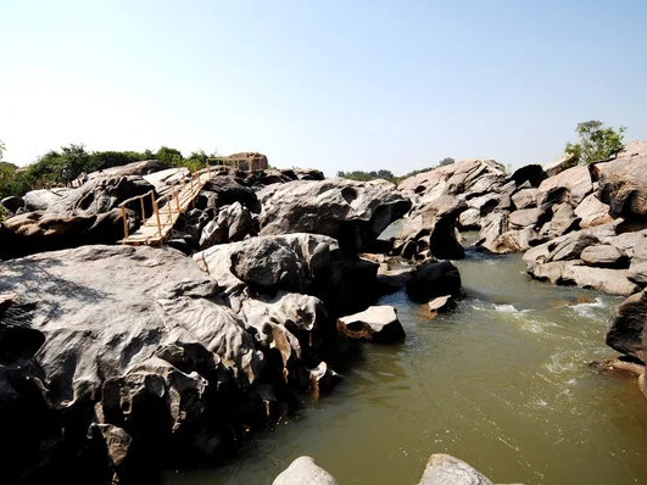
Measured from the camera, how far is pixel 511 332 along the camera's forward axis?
1350 cm

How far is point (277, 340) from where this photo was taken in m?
10.8

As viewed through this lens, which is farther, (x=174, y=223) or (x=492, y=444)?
(x=174, y=223)

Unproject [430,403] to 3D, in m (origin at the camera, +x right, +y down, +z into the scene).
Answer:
(2.67, 4.02, 9.65)

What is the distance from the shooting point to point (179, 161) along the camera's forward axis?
168ft

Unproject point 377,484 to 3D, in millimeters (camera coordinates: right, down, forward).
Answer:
(992, 4477, 7182)

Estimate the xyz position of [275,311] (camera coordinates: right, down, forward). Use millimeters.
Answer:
(-1438, 2083, 11745)

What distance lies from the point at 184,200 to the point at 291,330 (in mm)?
13113

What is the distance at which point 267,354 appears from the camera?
33.2ft

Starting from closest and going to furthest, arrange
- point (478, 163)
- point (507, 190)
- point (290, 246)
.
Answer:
point (290, 246) < point (507, 190) < point (478, 163)

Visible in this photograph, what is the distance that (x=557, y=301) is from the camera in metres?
16.3

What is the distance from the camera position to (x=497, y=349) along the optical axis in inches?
483

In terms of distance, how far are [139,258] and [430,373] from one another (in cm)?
940

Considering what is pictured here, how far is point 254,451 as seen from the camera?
8057 millimetres

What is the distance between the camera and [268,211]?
19.3 metres

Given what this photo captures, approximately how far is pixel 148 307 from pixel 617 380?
12153mm

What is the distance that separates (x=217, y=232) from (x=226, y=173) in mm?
13094

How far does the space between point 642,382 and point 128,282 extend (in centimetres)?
1315

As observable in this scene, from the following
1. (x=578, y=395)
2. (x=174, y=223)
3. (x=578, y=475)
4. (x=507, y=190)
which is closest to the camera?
(x=578, y=475)

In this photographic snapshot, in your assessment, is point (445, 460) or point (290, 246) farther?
point (290, 246)

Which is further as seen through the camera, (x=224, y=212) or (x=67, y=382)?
(x=224, y=212)

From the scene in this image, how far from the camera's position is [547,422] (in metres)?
8.67

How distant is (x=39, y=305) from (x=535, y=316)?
1582 centimetres
